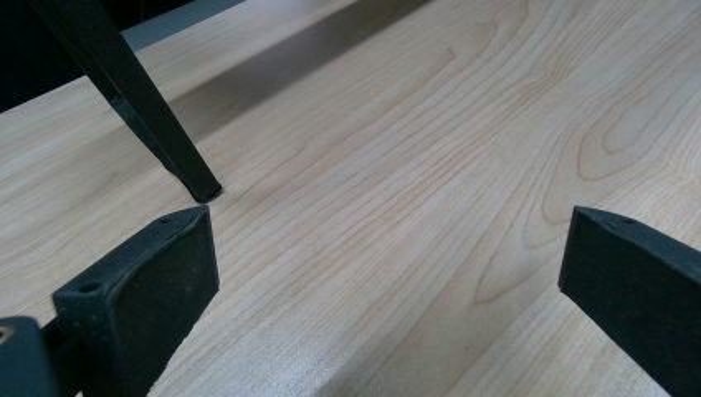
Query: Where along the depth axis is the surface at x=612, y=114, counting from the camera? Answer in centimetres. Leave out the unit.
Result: 25
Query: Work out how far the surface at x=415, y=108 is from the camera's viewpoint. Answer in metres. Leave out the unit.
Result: 0.31
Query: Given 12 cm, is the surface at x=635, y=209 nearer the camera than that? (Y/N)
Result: N
